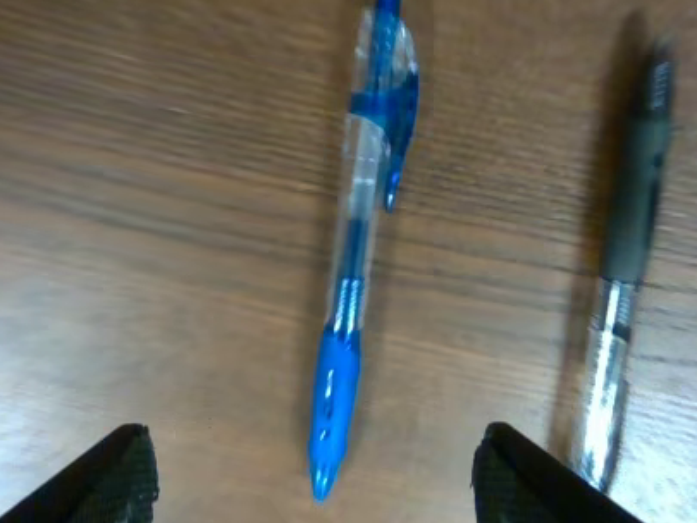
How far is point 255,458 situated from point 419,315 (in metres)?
0.067

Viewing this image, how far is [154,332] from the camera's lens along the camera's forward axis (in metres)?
0.157

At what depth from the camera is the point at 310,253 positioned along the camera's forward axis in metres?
0.150

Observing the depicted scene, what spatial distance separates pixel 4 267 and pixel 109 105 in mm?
56

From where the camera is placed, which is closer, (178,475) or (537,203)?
(537,203)

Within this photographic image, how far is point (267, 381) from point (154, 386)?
0.111 feet

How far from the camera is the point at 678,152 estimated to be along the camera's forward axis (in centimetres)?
14.1

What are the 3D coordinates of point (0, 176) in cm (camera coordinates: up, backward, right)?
(2.3, -14.5, -9.3)

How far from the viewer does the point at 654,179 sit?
0.134 m

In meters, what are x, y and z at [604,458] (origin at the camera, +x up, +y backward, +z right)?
(-0.057, -0.165, 0.074)

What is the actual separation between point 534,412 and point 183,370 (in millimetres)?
102

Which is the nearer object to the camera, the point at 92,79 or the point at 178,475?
the point at 92,79

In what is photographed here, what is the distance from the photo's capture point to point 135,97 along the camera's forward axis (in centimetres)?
13.8

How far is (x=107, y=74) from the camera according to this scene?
137 millimetres

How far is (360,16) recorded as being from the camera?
0.435 feet

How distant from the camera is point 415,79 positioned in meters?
0.134

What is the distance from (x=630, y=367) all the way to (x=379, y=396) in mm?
70

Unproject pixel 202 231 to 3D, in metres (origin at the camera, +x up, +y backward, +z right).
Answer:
(0.008, -0.148, -0.039)

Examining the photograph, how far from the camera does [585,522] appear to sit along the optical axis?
2.46 inches

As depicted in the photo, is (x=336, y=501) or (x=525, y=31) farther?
(x=336, y=501)

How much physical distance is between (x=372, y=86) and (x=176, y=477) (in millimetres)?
130
